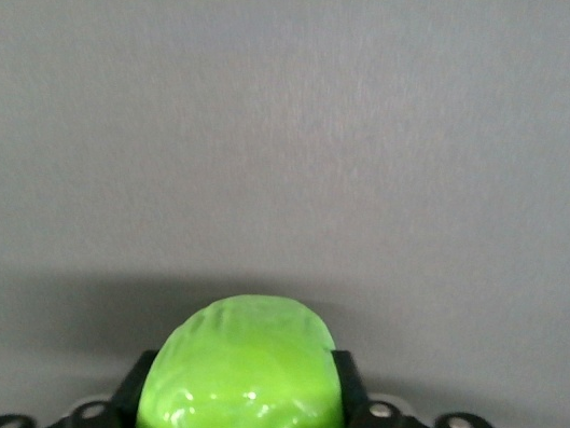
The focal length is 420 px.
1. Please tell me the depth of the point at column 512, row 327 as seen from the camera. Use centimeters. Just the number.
18
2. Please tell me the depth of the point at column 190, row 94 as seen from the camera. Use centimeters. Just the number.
17
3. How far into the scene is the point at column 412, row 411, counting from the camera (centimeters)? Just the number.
16
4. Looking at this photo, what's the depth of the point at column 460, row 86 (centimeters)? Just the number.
18
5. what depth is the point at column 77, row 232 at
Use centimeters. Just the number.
17
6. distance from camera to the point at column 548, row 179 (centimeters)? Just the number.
18
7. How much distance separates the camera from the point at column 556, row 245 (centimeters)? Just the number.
18
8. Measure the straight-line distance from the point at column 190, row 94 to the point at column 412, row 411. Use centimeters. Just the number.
15
